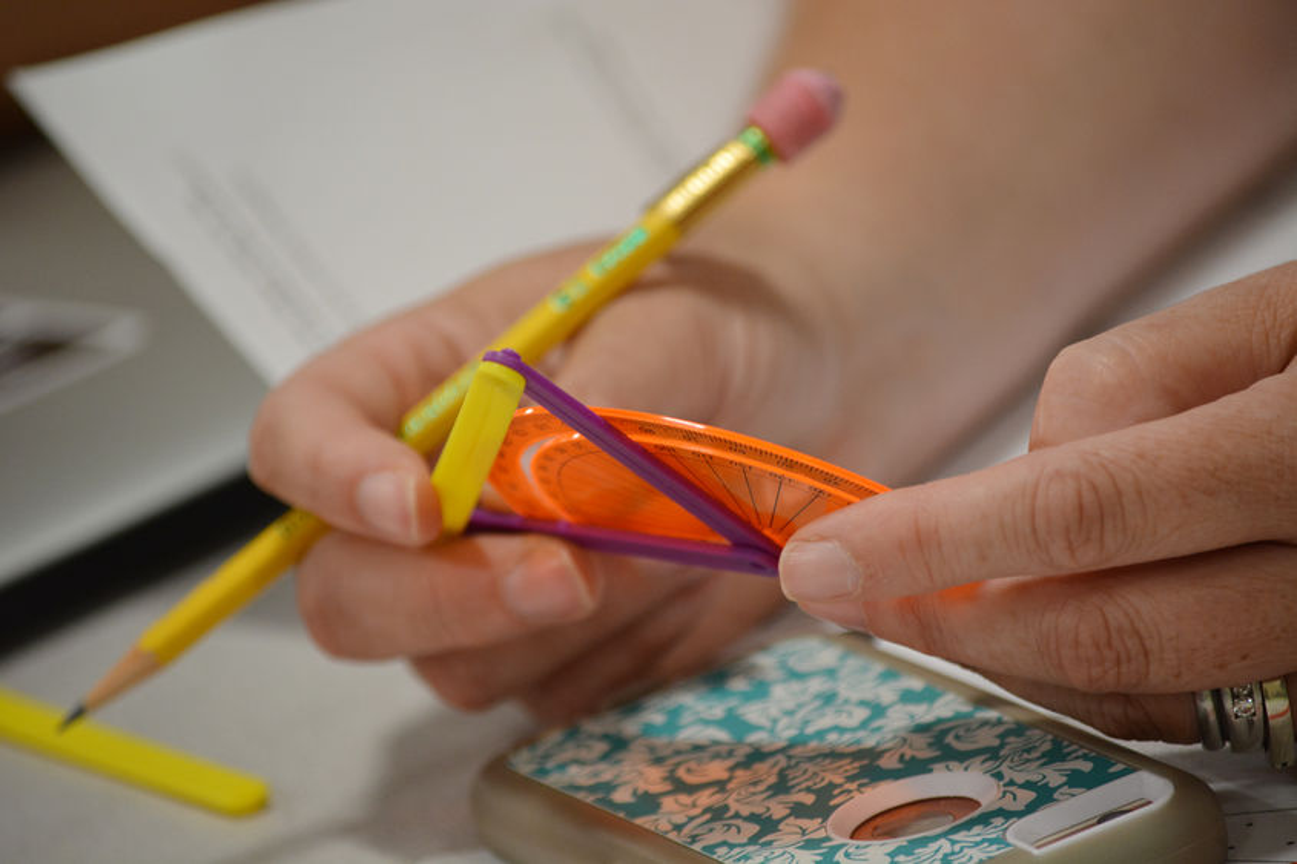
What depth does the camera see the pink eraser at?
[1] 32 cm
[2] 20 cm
1
